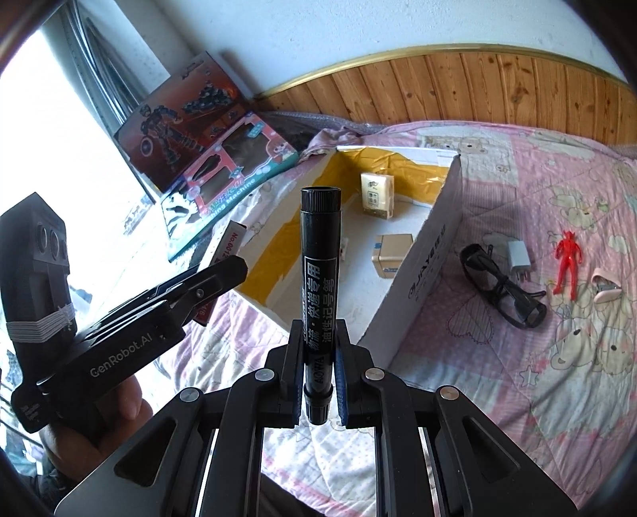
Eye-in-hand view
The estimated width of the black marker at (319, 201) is 1.3 centimeters.
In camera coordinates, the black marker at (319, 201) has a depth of 7.7 centimeters.
